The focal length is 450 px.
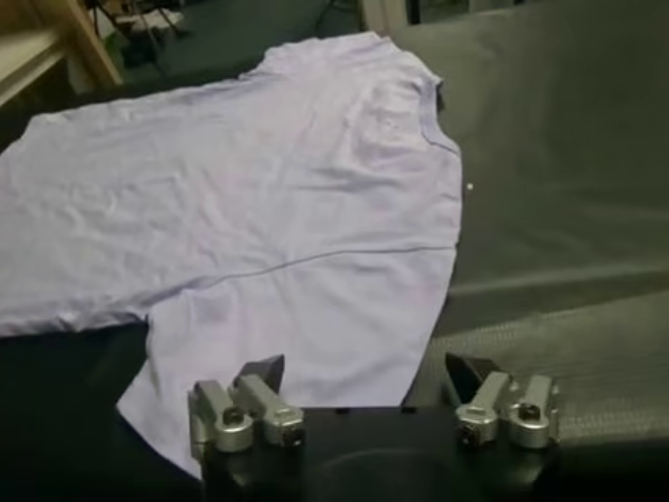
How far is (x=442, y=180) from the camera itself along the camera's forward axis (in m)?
0.361

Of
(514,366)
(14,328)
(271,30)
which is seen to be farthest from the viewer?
(271,30)

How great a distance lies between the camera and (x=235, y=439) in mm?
146

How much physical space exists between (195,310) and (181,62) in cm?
351.8

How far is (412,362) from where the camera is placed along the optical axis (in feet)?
0.810

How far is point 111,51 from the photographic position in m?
3.750

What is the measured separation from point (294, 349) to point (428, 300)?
8.7cm

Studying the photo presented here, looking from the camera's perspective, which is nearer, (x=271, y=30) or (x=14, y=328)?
(x=14, y=328)

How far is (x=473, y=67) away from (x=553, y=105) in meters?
0.121

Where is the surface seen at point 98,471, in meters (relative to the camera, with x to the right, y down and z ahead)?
(-0.130, 0.121, 0.245)

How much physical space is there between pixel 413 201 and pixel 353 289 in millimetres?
98

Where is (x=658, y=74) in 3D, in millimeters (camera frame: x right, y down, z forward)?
(300, -163, 407)

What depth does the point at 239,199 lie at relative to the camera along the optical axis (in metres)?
0.399

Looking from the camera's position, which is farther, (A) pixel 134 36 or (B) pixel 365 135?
(A) pixel 134 36

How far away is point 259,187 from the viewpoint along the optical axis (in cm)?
40.7

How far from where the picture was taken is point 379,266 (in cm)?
30.3

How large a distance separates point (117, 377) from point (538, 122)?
1.277 feet

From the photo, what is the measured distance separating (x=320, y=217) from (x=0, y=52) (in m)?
1.219

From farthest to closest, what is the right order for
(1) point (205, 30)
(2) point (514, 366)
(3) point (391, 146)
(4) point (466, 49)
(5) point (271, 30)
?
(1) point (205, 30), (5) point (271, 30), (4) point (466, 49), (3) point (391, 146), (2) point (514, 366)

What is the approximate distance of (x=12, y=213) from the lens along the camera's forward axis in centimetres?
47.0

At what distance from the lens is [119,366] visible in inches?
11.58

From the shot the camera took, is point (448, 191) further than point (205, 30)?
No

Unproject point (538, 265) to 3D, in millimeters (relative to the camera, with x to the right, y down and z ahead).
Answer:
(129, 9, 279)
